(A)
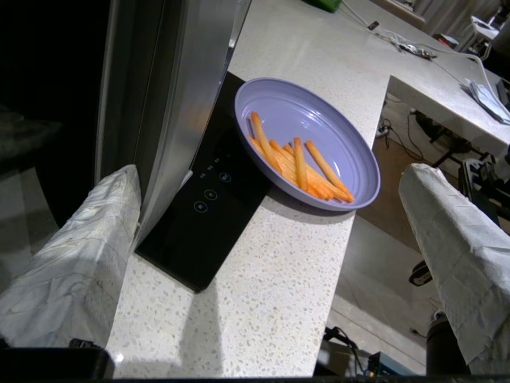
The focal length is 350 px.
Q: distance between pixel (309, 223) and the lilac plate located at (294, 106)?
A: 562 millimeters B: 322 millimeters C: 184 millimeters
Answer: C: 184 millimeters
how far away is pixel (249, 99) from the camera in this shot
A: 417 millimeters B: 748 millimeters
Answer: A: 417 millimeters
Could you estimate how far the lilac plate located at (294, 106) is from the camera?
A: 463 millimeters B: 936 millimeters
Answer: A: 463 millimeters
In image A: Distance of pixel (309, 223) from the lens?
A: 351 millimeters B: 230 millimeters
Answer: A: 351 millimeters
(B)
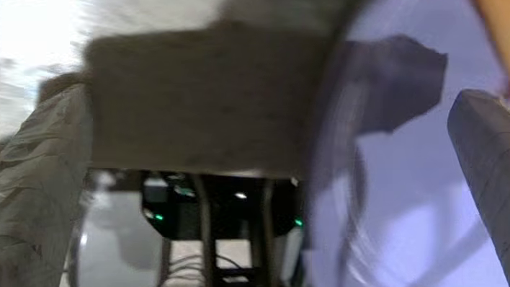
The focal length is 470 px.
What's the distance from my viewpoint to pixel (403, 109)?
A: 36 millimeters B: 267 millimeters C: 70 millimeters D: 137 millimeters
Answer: D: 137 millimeters
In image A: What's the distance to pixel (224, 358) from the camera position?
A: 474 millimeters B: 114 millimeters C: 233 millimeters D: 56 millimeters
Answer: C: 233 millimeters
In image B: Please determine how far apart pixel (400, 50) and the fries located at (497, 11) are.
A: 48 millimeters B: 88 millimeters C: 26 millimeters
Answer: C: 26 millimeters
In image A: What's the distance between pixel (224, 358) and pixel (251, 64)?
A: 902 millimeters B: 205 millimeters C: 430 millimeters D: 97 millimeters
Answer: C: 430 millimeters
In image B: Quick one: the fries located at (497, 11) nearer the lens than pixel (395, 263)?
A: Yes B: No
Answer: A: Yes
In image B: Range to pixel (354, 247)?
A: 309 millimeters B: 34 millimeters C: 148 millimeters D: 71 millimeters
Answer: C: 148 millimeters
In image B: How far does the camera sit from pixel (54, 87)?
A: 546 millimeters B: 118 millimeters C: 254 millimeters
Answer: B: 118 millimeters
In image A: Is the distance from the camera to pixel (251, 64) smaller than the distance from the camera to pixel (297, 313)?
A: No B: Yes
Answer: A: No
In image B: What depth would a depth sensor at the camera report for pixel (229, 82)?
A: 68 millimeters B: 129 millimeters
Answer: B: 129 millimeters
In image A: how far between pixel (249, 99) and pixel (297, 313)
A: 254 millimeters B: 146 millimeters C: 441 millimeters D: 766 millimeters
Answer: A: 254 millimeters
